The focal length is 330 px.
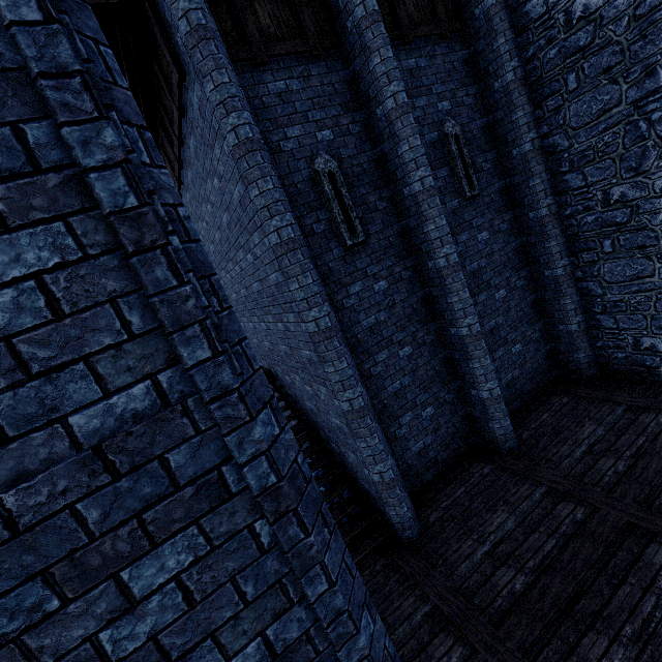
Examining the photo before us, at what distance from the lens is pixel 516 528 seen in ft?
18.6

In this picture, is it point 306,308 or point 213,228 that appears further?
point 213,228

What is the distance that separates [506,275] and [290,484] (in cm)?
825

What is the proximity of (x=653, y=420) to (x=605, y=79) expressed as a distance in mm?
6649

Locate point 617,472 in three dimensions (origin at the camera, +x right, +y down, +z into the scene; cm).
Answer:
(510, 252, 590)

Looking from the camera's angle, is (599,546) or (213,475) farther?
(599,546)

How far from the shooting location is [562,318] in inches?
334

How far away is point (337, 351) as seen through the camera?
544 cm

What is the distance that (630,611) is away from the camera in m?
4.11

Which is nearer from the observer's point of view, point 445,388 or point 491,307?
point 445,388

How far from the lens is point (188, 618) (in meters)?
1.60

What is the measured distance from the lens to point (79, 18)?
144 cm

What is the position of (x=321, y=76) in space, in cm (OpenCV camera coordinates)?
(-18, -470, 610)

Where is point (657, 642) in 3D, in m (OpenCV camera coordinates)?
(3.72, 3.56, 3.77)

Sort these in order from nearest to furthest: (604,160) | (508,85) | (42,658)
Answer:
(42,658) → (604,160) → (508,85)

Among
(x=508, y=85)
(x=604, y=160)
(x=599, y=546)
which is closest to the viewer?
(x=599, y=546)

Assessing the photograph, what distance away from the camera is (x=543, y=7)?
6480mm

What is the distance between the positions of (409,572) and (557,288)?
7.25 metres

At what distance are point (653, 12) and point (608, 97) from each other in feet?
3.81

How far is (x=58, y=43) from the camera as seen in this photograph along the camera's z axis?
4.39 ft

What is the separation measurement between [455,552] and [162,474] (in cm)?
595

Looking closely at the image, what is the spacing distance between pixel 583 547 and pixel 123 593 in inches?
244

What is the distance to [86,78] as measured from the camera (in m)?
1.38
